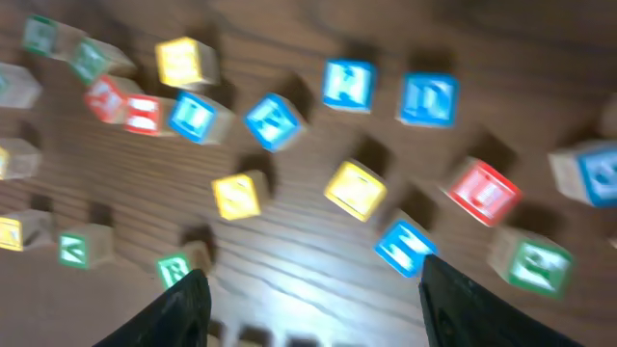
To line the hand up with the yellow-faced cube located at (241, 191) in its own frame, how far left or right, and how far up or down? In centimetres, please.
Shift 4.8 centimetres left and 3.9 centimetres down.

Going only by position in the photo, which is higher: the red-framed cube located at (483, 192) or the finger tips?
The red-framed cube located at (483, 192) is higher in the photo.

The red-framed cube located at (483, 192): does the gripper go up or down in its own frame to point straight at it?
The gripper should go down.

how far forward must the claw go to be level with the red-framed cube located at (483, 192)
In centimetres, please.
10.1 centimetres or so.

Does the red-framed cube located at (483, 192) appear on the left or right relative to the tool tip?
The answer is right.

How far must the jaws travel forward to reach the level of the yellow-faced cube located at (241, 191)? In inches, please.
5.3 inches in the pointing direction.

